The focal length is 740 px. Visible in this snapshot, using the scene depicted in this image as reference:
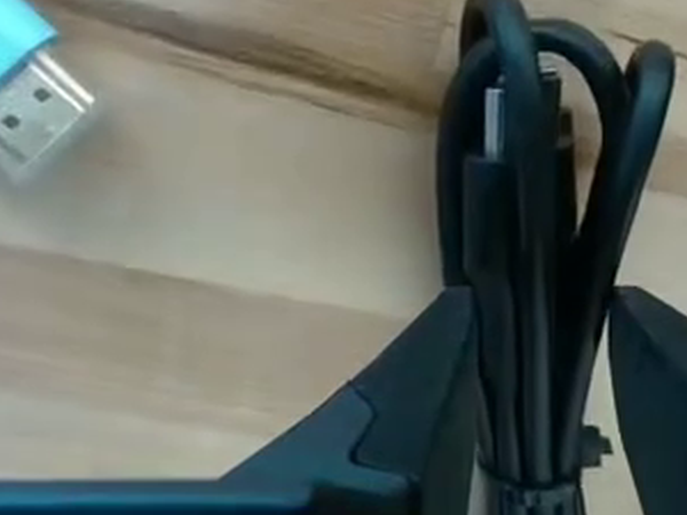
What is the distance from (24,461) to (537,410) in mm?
92

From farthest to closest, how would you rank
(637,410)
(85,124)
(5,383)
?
(5,383), (85,124), (637,410)

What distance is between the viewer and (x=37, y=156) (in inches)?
4.54

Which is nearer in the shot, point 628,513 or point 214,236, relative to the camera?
point 214,236

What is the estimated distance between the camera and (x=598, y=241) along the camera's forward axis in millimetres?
102

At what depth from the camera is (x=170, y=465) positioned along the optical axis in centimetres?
14.6

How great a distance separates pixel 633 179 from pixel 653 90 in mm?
13

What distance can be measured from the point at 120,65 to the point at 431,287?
6.0 cm

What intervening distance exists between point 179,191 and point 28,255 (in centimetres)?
2.6

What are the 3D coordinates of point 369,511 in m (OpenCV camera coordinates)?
(0.002, 0.014, 0.043)

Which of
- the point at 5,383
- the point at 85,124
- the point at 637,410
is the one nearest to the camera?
the point at 637,410

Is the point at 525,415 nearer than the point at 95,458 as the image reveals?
Yes

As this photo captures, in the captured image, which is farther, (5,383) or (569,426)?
(5,383)

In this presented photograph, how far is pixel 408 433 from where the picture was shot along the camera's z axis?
0.217ft

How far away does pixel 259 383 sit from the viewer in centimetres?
13.9

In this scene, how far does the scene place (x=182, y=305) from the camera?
133mm

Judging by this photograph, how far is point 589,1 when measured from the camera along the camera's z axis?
10.8 centimetres

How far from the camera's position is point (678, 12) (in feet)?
0.36

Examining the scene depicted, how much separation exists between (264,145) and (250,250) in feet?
0.06

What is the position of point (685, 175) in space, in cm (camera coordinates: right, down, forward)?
(5.9, -1.4, 12.0)

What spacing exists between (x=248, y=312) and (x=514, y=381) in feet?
0.16

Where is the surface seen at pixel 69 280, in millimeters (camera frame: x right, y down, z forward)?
(-43, 3, 131)

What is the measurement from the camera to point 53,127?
11.3cm
